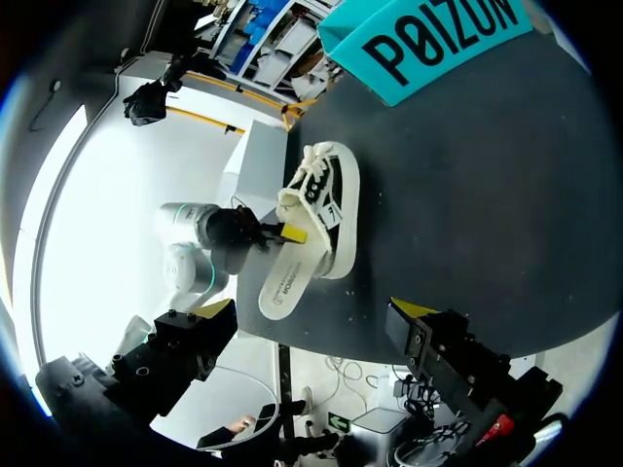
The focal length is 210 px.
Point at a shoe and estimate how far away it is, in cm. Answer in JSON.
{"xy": [323, 187], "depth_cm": 32.2}
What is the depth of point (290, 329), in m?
0.427
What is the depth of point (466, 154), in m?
0.192
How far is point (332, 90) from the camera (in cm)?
50.0
